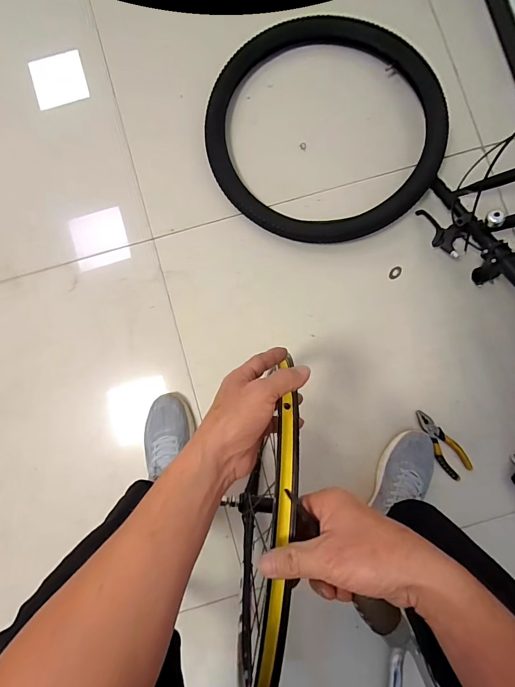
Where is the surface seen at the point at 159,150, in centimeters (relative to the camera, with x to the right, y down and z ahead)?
(-23.1, -45.8, 84.7)

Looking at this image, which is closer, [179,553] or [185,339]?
[179,553]

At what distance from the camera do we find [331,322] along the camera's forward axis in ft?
2.68

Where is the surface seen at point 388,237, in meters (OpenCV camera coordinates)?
(0.290, -0.236, 0.792)

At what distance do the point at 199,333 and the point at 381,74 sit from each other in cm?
71.5

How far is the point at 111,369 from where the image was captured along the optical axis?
0.82 meters

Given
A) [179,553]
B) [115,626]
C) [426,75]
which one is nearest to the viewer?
[115,626]

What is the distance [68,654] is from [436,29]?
1.17 meters

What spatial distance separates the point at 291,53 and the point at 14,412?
39.72 inches

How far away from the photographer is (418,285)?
80.2 centimetres

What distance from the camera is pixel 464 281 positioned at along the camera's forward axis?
78.3 centimetres

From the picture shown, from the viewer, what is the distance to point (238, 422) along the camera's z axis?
1.032ft

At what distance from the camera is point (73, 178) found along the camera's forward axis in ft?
2.71

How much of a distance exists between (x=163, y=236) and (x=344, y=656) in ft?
3.45

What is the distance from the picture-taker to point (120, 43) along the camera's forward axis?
0.85 metres

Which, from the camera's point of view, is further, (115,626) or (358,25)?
(358,25)

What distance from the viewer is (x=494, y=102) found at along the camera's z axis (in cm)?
77.7

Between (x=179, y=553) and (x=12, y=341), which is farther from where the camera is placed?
(x=12, y=341)

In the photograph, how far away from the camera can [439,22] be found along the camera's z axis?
0.78m

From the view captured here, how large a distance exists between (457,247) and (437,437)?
0.41 meters

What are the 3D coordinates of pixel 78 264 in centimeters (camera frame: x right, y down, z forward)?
(-40.4, -17.9, 80.7)

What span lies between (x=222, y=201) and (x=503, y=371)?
731 millimetres

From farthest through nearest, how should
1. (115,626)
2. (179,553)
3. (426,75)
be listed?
(426,75), (179,553), (115,626)
